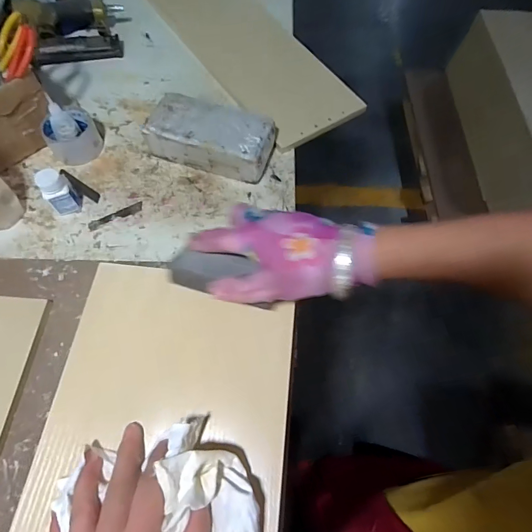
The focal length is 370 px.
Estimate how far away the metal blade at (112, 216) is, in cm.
60.0
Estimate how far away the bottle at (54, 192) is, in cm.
56.6
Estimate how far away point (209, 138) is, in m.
0.60
